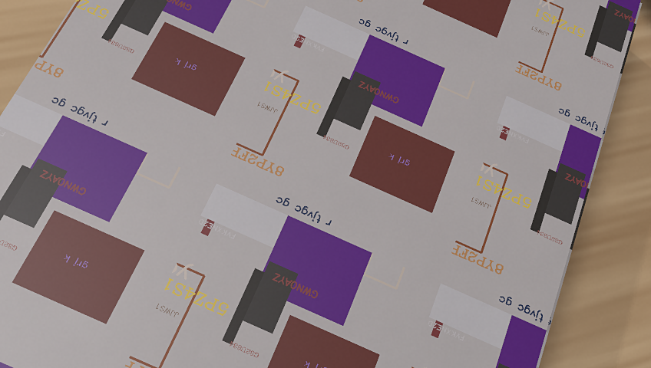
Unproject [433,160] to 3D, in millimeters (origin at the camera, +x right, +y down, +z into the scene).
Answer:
(31, -7, 288)

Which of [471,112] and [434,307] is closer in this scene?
[434,307]

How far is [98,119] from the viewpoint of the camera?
0.892 feet

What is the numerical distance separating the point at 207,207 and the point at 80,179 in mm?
34

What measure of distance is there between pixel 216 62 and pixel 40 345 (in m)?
0.094

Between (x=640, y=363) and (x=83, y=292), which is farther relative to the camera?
(x=640, y=363)

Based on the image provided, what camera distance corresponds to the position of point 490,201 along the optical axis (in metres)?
0.286

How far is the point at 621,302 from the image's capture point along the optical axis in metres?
0.305

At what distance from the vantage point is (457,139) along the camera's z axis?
293 millimetres

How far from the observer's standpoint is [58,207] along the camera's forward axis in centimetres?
25.9

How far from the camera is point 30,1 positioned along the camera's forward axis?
0.308 m

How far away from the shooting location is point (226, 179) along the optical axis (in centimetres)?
27.2

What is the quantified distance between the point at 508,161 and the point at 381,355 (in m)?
0.072

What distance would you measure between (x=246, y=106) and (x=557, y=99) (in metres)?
0.095

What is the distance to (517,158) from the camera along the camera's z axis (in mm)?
294

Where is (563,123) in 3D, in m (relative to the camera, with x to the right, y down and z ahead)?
(0.072, -0.018, 0.303)

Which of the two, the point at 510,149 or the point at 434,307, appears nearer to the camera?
the point at 434,307

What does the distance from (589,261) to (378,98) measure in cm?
8.3

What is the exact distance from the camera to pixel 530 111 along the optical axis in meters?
0.302

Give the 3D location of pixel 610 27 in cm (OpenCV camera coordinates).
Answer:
(9.1, -5.0, 32.3)

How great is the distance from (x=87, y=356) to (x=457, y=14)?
15.2cm
